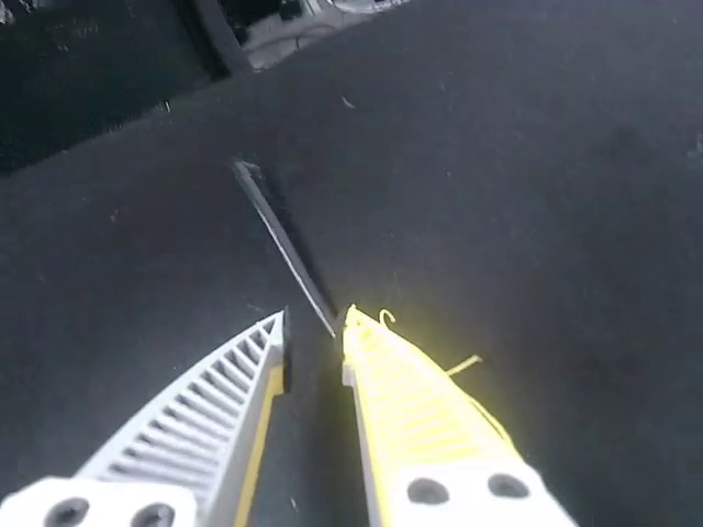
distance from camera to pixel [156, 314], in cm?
From where the picture was taken, pixel [156, 314] is about 14.8cm away.

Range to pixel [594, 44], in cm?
In this image, the depth of pixel [594, 44] is roughly 16.0cm.

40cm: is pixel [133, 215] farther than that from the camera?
no

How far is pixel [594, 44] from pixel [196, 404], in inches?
The estimated distance from pixel [196, 404] to pixel [594, 44] is 6.2in.

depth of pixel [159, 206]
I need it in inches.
Along the camera's viewing axis, pixel [159, 206] is 6.8in out.

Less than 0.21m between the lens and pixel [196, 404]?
yes

